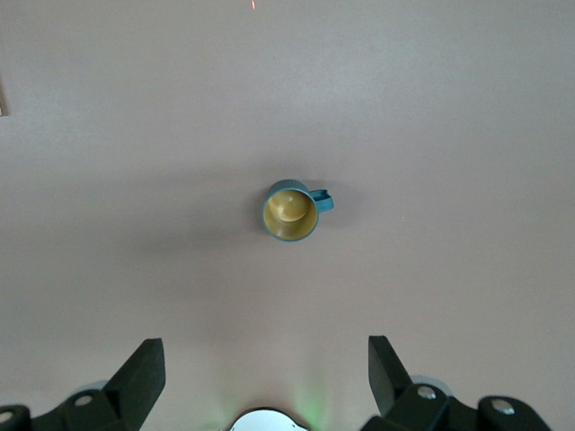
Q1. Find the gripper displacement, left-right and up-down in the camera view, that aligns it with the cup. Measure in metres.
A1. right: 0.02 / up: 0.02

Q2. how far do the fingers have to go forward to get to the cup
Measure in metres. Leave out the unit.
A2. 0.44

